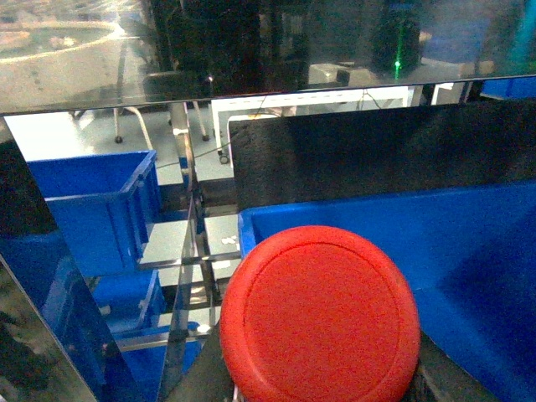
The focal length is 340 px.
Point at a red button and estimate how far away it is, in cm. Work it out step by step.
Location: (320, 316)
Endpoints: (221, 313), (417, 313)
Size in the image = 417 − 221 = 196 px
Actual size ≈ 3.9 cm
Distance = focal length × actual size ÷ size in the image = 340 × 3.9 ÷ 196 = 6.8 cm
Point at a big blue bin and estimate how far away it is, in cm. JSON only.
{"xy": [469, 243], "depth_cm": 49.8}
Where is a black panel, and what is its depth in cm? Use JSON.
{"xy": [377, 156], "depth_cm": 43.4}
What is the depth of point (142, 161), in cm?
77.9
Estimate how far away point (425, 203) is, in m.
0.453
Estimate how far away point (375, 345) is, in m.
0.063
